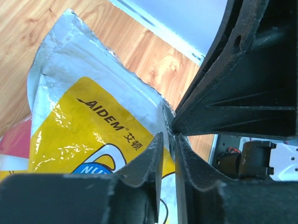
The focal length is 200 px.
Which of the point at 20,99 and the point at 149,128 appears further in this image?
the point at 20,99

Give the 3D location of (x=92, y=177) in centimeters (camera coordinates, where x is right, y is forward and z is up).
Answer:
(-0.9, 3.5, -1.1)

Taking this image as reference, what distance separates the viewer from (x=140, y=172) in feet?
0.263

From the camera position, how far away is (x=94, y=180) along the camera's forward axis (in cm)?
3.5

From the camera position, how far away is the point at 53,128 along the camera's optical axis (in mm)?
149

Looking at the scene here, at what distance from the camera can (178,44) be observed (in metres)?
0.535

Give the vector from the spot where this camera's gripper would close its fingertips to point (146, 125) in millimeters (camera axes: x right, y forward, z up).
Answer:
(-17, 4, 9)

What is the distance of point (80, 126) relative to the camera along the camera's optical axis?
0.511 feet

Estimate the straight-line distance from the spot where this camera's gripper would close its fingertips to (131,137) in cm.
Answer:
3.0

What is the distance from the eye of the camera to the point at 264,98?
0.349ft

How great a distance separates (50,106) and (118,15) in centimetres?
37.1

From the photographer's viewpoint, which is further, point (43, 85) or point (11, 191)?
point (43, 85)

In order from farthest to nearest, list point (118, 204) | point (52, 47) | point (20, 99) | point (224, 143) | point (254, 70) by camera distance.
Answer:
1. point (224, 143)
2. point (20, 99)
3. point (52, 47)
4. point (254, 70)
5. point (118, 204)

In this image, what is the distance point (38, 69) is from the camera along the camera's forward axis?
12.9cm

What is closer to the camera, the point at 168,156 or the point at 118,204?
the point at 118,204

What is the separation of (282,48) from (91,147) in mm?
144

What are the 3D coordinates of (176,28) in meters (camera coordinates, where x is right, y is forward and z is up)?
(0.079, 0.564, 0.235)

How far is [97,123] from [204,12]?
1.501 feet

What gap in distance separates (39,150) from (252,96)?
148 millimetres

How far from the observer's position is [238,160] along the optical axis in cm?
41.5

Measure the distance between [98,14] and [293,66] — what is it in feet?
1.399

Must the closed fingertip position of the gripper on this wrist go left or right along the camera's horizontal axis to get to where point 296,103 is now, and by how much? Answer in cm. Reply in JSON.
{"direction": "right", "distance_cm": 5.7}

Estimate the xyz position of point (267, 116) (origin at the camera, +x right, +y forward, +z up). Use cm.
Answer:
(7.3, 11.8, -0.2)

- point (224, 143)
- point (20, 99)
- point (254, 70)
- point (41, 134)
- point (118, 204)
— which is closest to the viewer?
point (118, 204)

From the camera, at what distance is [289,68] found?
0.089m

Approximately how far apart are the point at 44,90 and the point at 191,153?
10.2 cm

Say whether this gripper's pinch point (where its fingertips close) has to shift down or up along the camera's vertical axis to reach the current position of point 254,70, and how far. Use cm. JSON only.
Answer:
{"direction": "up", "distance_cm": 4.0}
